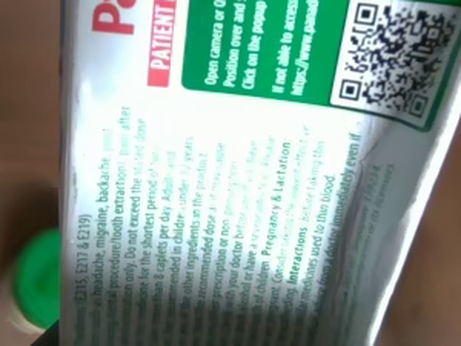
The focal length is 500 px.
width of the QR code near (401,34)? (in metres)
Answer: I'd put it at 0.013 m.
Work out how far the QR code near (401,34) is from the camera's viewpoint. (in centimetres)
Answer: It's about 5.8 cm away.
